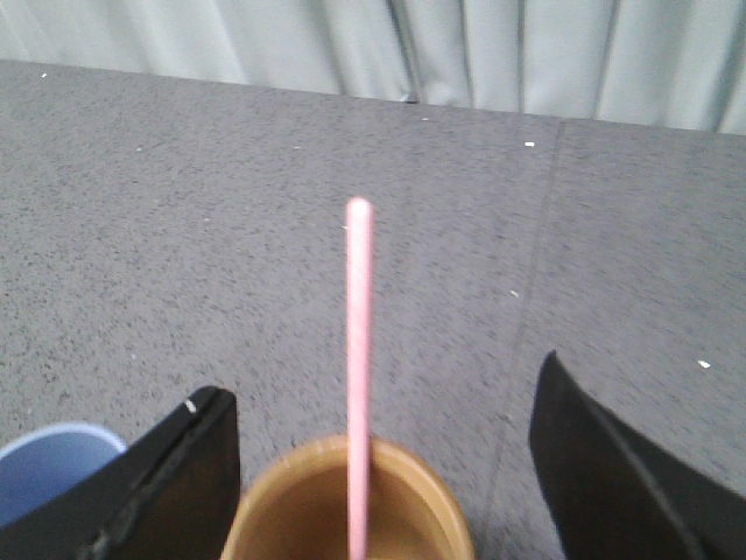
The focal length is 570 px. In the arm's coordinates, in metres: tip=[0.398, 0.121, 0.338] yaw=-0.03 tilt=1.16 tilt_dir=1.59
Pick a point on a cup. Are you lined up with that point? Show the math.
Cup: at (291, 516)
Going straight down, the gripper lands: below the picture
Error right in the picture ≈ -0.047 m
Error up in the picture ≈ 0.032 m
Picture right, in the arm's axes = (cos(yaw), sin(yaw)) = (cos(-0.03), sin(-0.03)) = (1.000, -0.030)
Picture up, in the arm's axes = (-sin(yaw), cos(yaw)) = (0.030, 1.000)
Move = error right × picture right + error up × picture up = -0.047 × (1.000, -0.030) + 0.032 × (0.030, 1.000) = (-0.046, 0.033) m
New position = tip + move = (0.398, 0.121) + (-0.046, 0.033) = (0.352, 0.154) m
Length of the move = √((-0.046)² + 0.033²) = 0.057 m
Lined up (within 0.02 m)? 0.057 ≥ 0.02, so no
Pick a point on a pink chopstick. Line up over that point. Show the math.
Pink chopstick: at (358, 207)
Going straight down, the gripper lands: below the picture
Error right in the picture ≈ -0.009 m
Error up in the picture ≈ 0.088 m
Picture right, in the arm's axes = (cos(yaw), sin(yaw)) = (cos(-0.03), sin(-0.03)) = (1.000, -0.030)
Picture up, in the arm's axes = (-sin(yaw), cos(yaw)) = (0.030, 1.000)
Move = error right × picture right + error up × picture up = -0.009 × (1.000, -0.030) + 0.088 × (0.030, 1.000) = (-0.006, 0.088) m
New position = tip + move = (0.398, 0.121) + (-0.006, 0.088) = (0.392, 0.209) m
Length of the move = √((-0.006)² + 0.088²) = 0.088 m
Lined up before moving (within 0.02 m)? 0.088 ≥ 0.02, so no
